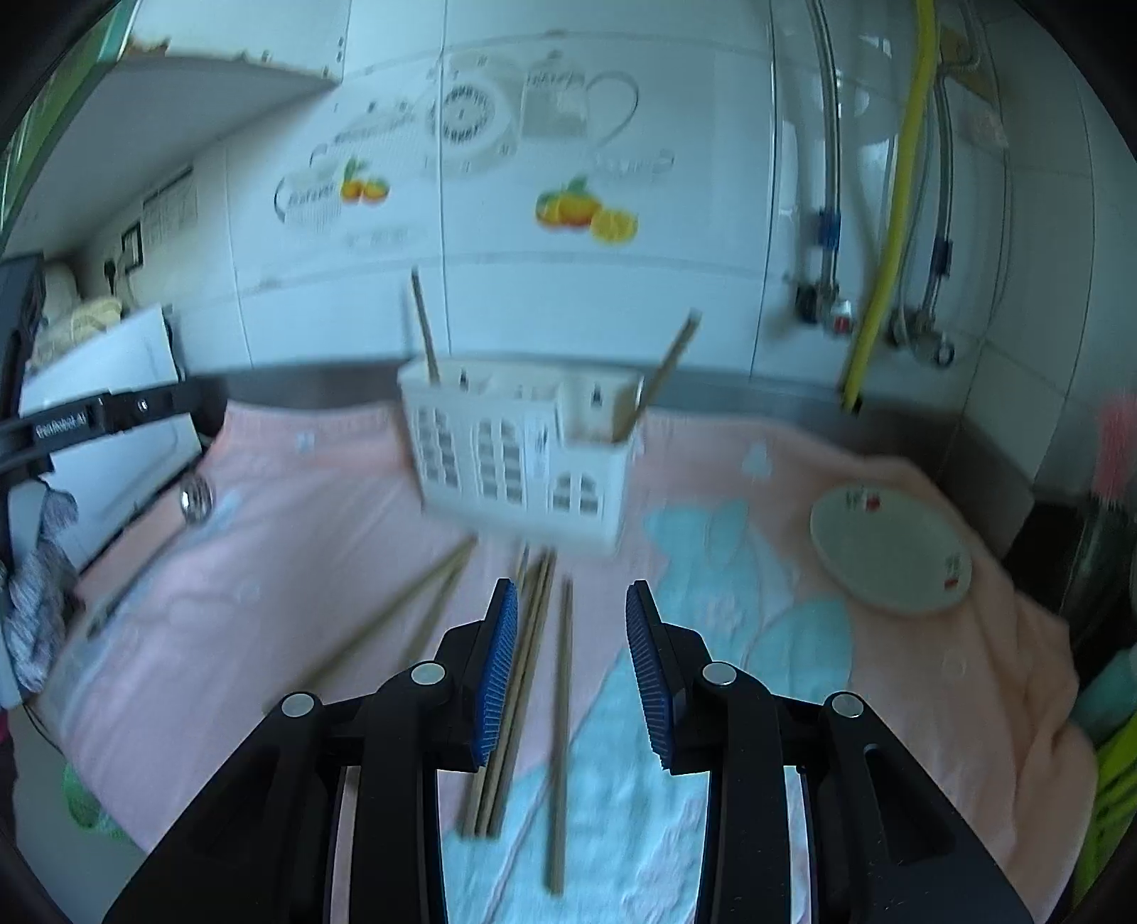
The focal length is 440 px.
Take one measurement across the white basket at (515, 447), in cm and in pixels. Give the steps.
Physical size ~ 14.3 cm
Edges: (498, 527), (522, 363)
Size in pixels = sqrt((522 - 498)**2 + (527 - 363)**2) = 166 px
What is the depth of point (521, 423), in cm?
31.4
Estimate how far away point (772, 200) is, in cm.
32.5
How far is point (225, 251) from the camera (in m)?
0.398
